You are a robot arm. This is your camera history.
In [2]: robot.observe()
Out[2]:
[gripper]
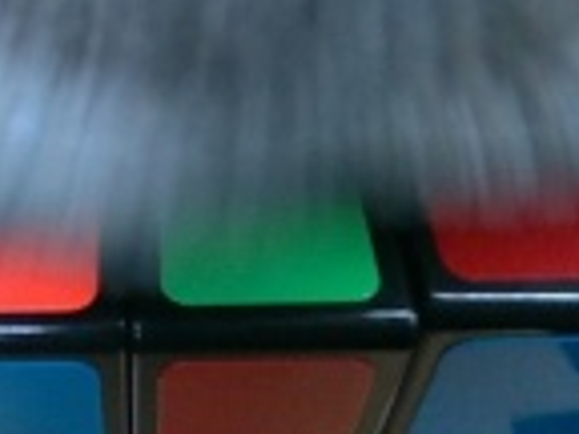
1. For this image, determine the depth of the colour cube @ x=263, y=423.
2.8 inches, roughly.
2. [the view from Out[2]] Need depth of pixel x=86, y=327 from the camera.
Looks like 2.4 inches.
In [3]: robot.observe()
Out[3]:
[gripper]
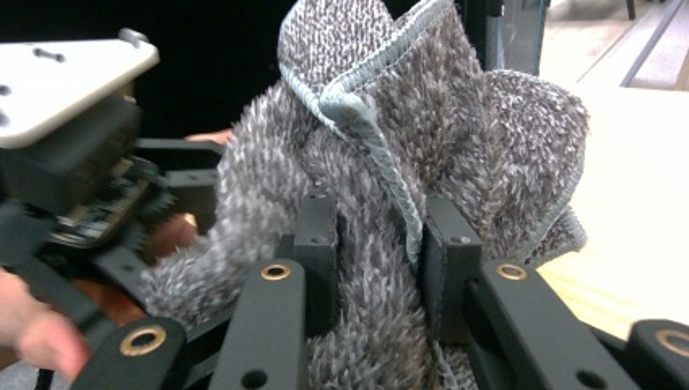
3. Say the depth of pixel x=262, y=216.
That's 3.5 inches.
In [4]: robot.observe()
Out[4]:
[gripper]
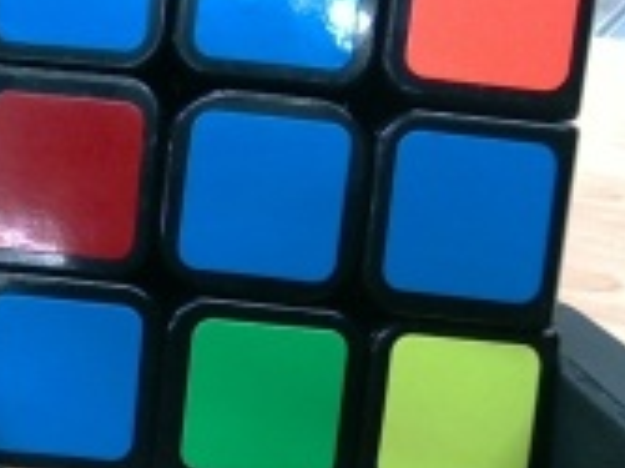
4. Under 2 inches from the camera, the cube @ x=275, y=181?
no
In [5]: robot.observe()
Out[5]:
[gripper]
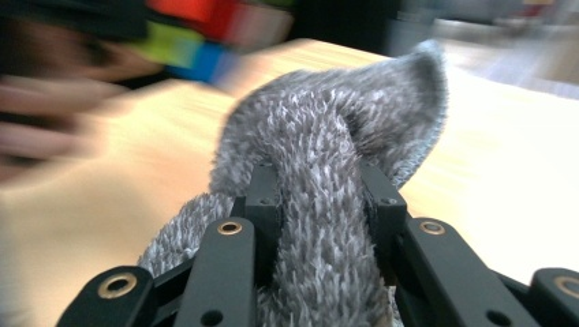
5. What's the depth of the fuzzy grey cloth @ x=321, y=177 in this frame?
Maybe 3.1 inches.
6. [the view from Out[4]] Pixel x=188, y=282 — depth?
I'd estimate 3.1 inches.
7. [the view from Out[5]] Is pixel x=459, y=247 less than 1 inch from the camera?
no
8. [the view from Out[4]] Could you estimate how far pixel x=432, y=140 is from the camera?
Its depth is about 3.2 inches.
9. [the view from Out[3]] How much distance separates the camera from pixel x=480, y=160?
Maybe 3.6 inches.
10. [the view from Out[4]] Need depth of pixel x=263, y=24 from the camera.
Close to 3.1 inches.
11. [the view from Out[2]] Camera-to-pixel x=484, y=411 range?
Pixel x=484, y=411 sits about 2.9 inches away.
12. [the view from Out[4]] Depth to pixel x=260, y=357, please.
Roughly 3.1 inches.
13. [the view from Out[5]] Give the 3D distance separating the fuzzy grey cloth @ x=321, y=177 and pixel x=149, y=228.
They're about 7.9 inches apart.
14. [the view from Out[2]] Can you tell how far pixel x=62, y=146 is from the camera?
Depth: 2.4 inches.
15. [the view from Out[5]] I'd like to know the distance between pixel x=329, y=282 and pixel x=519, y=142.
Best guess: 14.0 inches.
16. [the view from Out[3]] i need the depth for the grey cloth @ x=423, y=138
It's about 3.4 inches away.
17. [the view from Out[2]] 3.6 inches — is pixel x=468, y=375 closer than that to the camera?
yes
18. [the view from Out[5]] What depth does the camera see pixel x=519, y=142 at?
Approximately 12.6 inches.
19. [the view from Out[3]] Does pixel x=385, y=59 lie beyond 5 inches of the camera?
no
